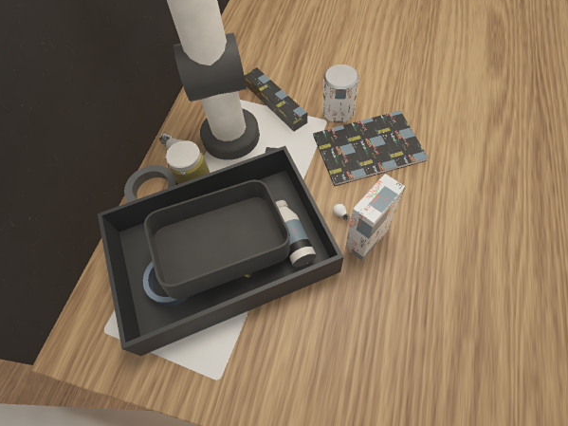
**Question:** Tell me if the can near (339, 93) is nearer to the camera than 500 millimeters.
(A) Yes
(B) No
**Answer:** B

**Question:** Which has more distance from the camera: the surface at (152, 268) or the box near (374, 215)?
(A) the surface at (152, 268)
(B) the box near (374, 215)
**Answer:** A

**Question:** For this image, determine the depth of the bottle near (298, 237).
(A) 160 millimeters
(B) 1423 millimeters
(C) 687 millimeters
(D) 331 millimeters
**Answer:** C

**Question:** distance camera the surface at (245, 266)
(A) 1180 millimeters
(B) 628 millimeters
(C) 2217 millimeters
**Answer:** B

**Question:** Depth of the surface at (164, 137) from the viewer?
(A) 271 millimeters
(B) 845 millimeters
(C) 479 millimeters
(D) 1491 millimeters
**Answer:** B

